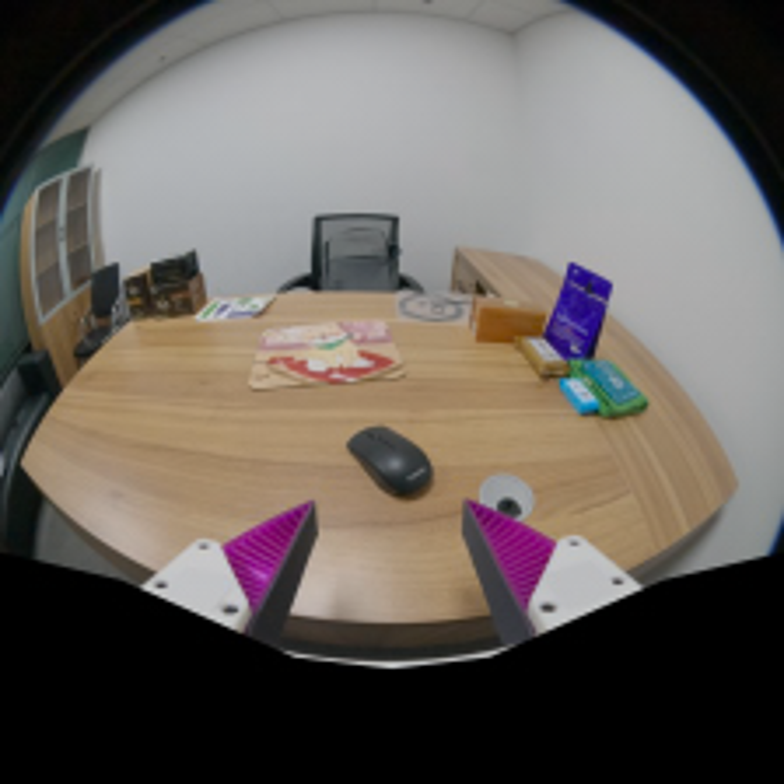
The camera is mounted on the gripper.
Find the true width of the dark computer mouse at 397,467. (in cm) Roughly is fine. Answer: Approximately 5 centimetres.
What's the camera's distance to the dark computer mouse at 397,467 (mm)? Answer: Roughly 318 millimetres from the viewpoint.
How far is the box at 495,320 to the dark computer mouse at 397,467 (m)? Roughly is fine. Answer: approx 0.40 metres
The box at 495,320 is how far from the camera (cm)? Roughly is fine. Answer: About 58 centimetres from the camera.
